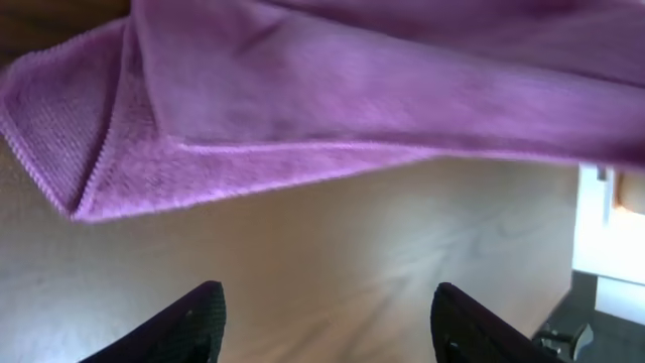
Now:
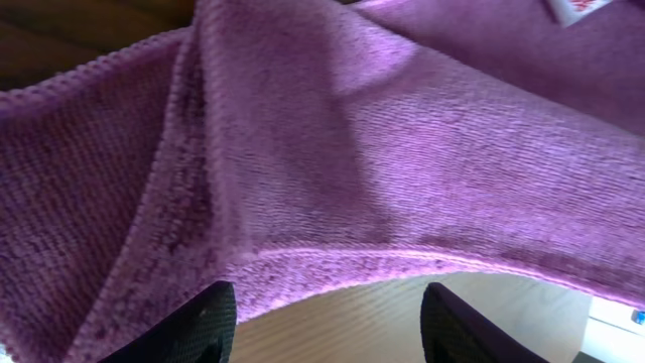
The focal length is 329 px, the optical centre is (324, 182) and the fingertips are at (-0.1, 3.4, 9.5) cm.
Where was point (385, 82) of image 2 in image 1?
[266, 35]
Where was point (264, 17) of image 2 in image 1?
[176, 5]
